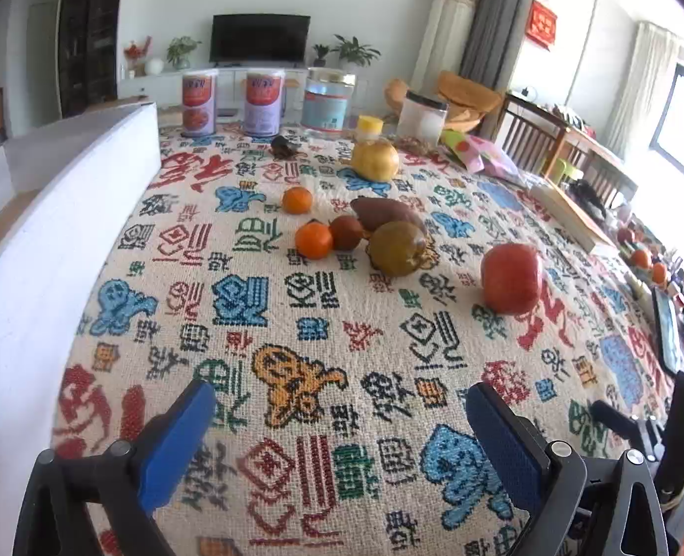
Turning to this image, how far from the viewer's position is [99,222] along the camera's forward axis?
0.20m

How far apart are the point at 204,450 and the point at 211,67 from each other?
3.03 meters

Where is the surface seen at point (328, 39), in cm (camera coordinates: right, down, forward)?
(-11.2, -217.0, 214.5)

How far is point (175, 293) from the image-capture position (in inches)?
8.40

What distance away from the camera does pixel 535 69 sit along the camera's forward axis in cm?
172.0

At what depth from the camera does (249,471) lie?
13.6cm

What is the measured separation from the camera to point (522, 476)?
0.06 meters

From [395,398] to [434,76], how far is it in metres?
2.88

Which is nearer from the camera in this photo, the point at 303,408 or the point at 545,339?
the point at 303,408

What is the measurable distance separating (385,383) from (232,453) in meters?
0.11

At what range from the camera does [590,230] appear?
0.43 metres

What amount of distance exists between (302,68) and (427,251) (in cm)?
277.5

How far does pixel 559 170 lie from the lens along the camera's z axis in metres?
1.60

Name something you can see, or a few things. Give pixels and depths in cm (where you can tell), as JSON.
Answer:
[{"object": "sweet potato", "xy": [385, 211], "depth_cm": 29.1}, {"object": "yellow pear", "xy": [376, 160], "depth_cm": 37.6}, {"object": "green-brown pear", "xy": [398, 249], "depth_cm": 24.4}, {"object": "brown round fruit", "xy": [345, 231], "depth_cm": 26.9}, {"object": "tall white box wall", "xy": [46, 245]}, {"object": "red apple", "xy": [512, 278], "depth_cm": 22.7}]

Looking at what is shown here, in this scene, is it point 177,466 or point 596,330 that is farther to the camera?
point 596,330

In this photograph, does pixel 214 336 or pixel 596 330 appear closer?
pixel 214 336

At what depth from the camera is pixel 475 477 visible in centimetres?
14.9

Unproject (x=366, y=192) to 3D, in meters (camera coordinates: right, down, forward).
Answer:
(0.031, -0.108, 0.377)
